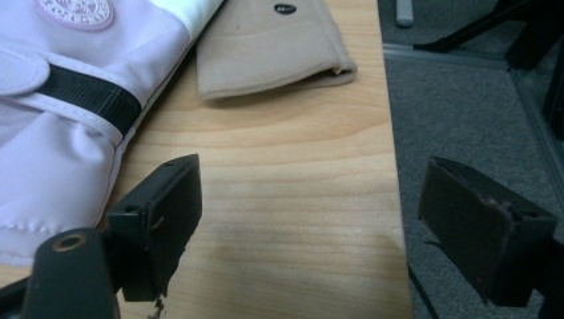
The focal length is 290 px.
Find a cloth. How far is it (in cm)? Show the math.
Position in the image: (270, 47)
Edge pixels: (197, 52), (340, 36)
Span in pixels = √((340 - 197)² + (52 - 36)²) = 144 px
Physical span ≈ 8.3 cm
Depth = focal length · physical span / span in pixels = 290 · 8.3 / 144 = 16.7 cm
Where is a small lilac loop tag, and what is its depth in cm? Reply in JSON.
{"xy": [83, 15], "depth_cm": 13.2}
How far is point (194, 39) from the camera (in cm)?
15.8
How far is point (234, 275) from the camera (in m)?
0.10
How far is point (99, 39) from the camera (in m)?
0.13
